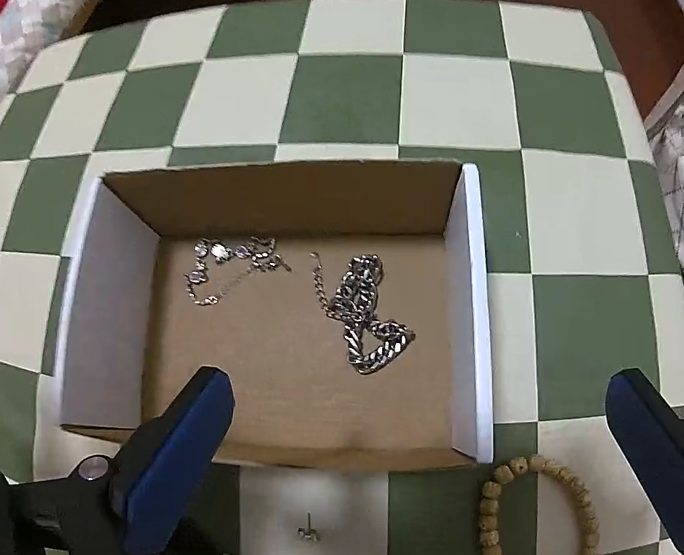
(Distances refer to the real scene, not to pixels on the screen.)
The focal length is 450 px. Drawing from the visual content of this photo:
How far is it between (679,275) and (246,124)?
0.289 metres

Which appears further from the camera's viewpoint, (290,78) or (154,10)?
(154,10)

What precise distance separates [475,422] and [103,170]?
28.3 centimetres

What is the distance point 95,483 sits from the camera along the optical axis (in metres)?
0.071

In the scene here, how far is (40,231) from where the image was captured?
10.74 inches

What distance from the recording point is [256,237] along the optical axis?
24.7cm

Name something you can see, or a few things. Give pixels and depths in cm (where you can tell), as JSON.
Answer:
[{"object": "thin silver chain", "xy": [220, 252]}, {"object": "open cardboard box", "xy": [470, 317], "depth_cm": 16.0}, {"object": "green-and-cream checkered table", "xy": [348, 97], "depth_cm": 27.4}, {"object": "small stud", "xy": [308, 532], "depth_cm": 20.0}, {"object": "wooden bead bracelet", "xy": [537, 528]}, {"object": "thick silver chain", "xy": [366, 312]}]

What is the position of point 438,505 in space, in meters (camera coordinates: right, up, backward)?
(0.043, -0.113, -0.197)

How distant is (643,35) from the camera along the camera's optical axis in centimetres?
81.0

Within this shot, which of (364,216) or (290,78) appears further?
(290,78)

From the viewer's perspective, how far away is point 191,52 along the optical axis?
306mm

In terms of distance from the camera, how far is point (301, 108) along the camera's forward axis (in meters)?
0.275

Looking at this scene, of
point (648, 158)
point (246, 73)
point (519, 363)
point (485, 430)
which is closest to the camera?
point (485, 430)

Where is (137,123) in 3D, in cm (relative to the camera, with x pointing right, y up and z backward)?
(-15.3, 10.6, -28.9)

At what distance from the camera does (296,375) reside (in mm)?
224

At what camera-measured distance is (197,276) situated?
0.804 feet

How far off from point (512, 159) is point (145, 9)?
3.878ft

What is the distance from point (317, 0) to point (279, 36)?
50 mm
